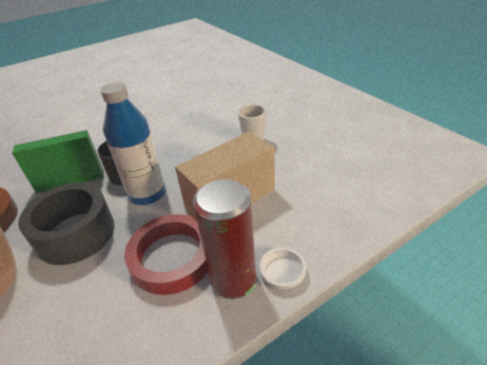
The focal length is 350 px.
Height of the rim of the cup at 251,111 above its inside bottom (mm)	57
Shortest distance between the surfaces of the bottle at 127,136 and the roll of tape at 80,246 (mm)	33
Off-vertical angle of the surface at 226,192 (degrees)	90
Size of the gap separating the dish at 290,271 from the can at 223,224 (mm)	5
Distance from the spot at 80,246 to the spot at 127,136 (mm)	147
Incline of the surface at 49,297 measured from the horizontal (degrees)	0
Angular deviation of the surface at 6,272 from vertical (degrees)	11
